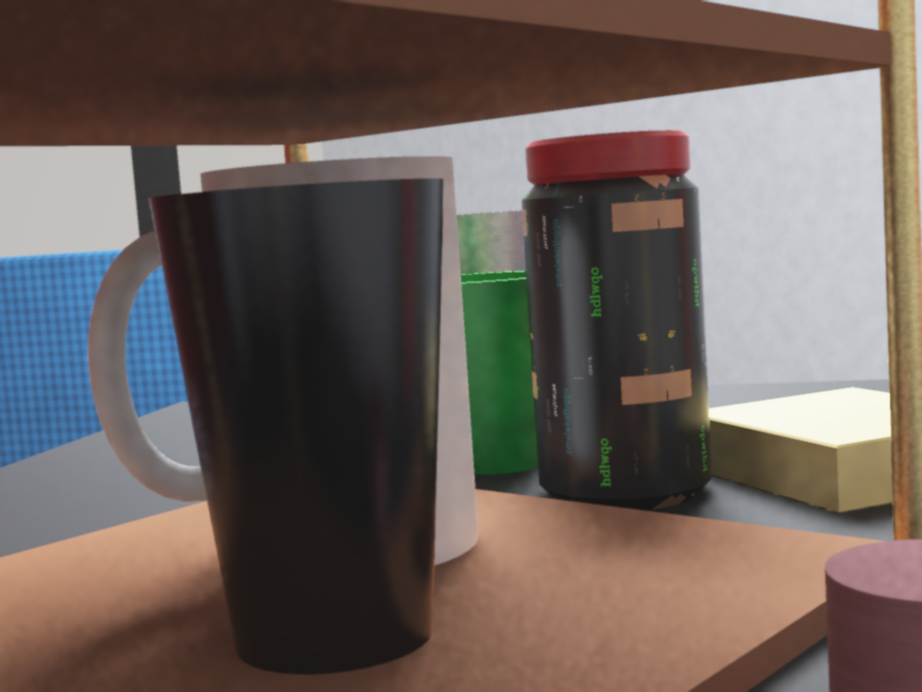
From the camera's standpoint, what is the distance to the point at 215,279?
0.253m

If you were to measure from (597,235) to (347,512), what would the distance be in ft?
0.581

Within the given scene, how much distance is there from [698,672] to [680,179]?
0.682 feet

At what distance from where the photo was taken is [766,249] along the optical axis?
429.5 centimetres

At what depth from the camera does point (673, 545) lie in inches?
13.67

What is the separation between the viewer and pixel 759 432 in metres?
0.435

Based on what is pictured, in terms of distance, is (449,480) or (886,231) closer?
(886,231)

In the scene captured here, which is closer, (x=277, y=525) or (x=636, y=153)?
(x=277, y=525)

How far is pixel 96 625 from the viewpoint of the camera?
0.311 metres

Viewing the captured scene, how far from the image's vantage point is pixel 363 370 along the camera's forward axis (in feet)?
0.842

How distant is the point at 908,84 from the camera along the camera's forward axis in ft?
1.032

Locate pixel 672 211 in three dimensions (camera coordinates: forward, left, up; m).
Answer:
(0.410, -0.071, 0.045)

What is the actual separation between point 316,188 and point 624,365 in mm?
188

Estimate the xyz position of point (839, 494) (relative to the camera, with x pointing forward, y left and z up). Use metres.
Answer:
(0.399, -0.124, -0.048)

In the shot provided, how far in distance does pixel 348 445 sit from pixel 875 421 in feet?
0.801

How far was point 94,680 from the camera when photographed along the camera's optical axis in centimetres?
27.2

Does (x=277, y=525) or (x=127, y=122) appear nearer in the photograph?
(x=277, y=525)

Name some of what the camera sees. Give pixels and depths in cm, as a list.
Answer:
- box (809, 448): 41.0 cm
